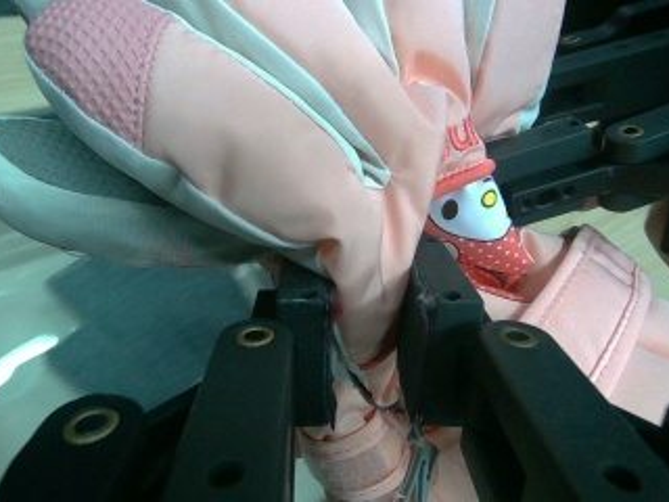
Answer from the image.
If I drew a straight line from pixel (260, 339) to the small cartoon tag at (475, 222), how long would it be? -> That's roughly 5.4 centimetres.
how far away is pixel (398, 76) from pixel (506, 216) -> They're about 4.0 centimetres apart.
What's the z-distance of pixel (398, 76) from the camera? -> Approximately 7.9 centimetres.
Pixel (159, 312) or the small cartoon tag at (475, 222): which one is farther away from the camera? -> Pixel (159, 312) lies farther out.
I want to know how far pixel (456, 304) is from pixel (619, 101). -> Somewhere around 11.0 centimetres.
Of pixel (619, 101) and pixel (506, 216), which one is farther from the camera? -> Pixel (619, 101) is more distant.
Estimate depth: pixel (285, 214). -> Roughly 7.2 centimetres from the viewpoint.
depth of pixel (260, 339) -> Somewhere near 7.1 centimetres.
